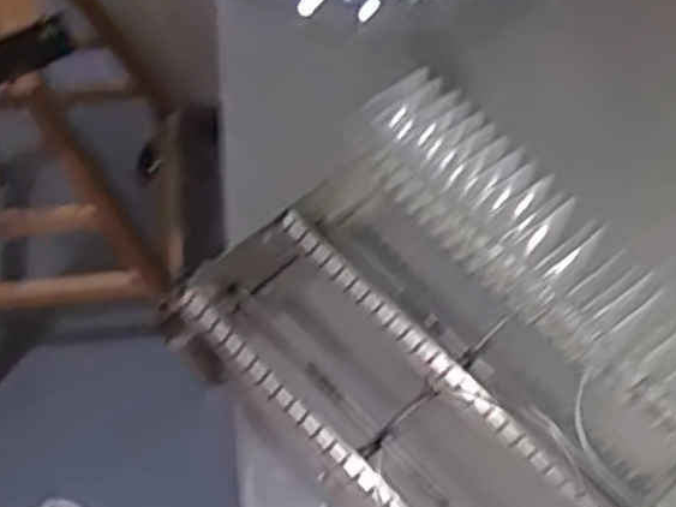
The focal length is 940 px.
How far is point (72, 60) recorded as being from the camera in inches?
55.66

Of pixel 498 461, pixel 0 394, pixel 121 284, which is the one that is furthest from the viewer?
pixel 0 394

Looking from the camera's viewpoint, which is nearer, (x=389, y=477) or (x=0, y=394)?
(x=389, y=477)

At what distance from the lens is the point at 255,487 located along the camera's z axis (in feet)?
2.02

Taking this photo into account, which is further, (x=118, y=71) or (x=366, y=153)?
(x=118, y=71)

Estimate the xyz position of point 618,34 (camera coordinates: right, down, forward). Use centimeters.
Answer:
(24.5, -18.9, 84.6)

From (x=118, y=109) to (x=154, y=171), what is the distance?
0.16m

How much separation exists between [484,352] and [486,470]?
8.8 centimetres

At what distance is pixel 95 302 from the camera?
1460mm

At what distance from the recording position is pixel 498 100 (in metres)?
0.88

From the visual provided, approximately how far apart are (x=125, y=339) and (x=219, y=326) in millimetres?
983

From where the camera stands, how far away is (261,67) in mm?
919

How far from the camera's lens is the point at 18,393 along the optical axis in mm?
1511

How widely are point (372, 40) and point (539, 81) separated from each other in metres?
0.16

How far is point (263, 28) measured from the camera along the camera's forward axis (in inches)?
35.67

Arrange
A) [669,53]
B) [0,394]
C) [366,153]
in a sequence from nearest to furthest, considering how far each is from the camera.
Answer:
[366,153]
[669,53]
[0,394]

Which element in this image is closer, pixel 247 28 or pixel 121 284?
pixel 247 28

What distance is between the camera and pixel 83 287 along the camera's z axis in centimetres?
133.0

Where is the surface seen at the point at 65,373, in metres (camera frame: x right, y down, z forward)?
(-0.449, 0.197, 1.520)

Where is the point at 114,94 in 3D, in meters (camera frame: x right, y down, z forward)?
(-0.353, -0.250, 1.501)

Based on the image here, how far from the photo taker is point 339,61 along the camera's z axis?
0.91 meters

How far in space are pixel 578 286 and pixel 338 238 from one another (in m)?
0.20

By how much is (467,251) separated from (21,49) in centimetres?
53.6
